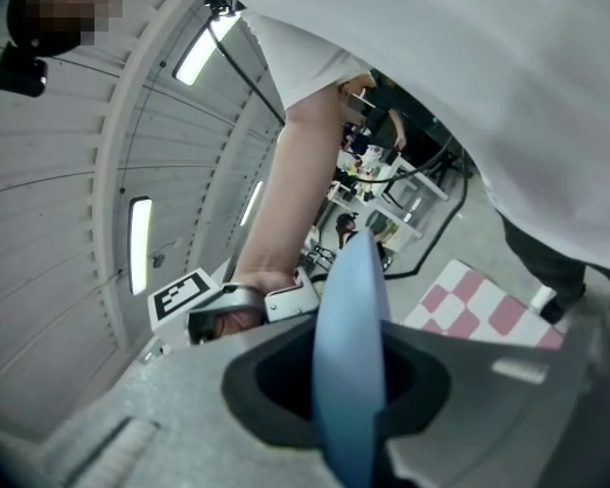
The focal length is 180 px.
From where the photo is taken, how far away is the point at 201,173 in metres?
2.343

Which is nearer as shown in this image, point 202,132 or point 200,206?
point 202,132

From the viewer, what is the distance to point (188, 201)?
7.977 feet

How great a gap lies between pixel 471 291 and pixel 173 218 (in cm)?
312.2

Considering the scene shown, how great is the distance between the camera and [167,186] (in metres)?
1.856

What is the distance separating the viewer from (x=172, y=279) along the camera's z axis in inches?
117.19

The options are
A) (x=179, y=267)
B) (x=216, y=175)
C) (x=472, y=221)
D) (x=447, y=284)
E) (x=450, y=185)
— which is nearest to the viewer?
(x=447, y=284)

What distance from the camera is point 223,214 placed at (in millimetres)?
3693

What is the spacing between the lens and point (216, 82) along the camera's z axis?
147.0 cm

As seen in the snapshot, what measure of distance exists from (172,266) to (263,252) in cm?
352.3

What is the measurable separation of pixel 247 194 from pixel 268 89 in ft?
8.291

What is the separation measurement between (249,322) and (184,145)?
2.445m

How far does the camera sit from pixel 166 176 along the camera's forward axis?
1.756 meters

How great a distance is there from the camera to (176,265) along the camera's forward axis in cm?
296.9

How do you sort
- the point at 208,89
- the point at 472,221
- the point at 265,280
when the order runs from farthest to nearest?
1. the point at 208,89
2. the point at 472,221
3. the point at 265,280

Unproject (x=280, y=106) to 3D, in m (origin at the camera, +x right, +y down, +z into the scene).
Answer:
(-0.586, -2.889, 3.123)

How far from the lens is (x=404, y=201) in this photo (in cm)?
257.6

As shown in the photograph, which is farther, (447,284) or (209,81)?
(209,81)

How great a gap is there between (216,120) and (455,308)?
9.518 ft

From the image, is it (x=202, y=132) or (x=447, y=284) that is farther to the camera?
(x=202, y=132)

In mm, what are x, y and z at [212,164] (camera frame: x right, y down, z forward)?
(-1471, -1224, 2473)

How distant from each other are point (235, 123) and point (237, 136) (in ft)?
0.678

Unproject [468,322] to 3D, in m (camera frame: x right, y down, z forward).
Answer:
(0.431, 0.225, 0.341)
